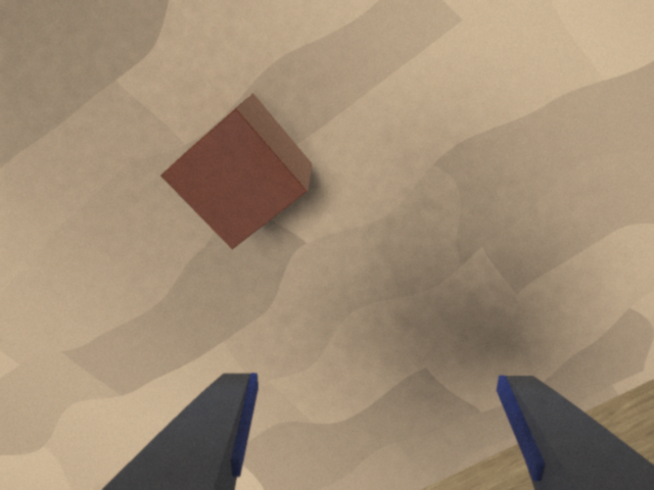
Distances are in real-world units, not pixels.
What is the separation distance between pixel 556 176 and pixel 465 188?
4.4cm

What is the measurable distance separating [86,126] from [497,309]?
23.3 centimetres

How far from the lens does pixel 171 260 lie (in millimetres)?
274

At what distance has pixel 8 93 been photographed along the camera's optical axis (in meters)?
0.24

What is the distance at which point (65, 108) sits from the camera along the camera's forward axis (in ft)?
0.79

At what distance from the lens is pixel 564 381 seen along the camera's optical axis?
0.30 meters

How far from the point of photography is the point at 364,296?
28.1cm

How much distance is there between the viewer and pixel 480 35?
224 mm

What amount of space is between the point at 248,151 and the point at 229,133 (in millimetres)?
10

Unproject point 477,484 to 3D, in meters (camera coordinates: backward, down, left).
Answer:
(-1.524, 0.718, -0.452)

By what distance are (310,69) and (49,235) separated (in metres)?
0.16

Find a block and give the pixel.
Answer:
[241, 173]

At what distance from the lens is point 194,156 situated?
0.673ft

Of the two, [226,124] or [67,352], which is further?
[67,352]

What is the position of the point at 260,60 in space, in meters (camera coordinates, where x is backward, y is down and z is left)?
(-0.230, -0.084, 0.030)

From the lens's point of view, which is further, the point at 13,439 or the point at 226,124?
the point at 13,439

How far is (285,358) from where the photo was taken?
29.9 centimetres

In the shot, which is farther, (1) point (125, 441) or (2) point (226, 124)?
(1) point (125, 441)
